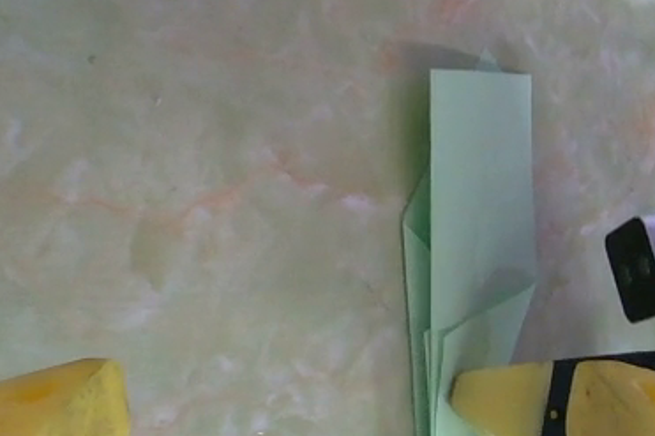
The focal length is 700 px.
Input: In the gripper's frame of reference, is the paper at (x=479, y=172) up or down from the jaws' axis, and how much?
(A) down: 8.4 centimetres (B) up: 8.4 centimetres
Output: A
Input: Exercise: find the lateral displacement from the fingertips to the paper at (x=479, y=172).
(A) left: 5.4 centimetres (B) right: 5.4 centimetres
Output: B
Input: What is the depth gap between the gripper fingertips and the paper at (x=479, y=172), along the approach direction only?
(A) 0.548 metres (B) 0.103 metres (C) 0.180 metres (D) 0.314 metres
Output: C
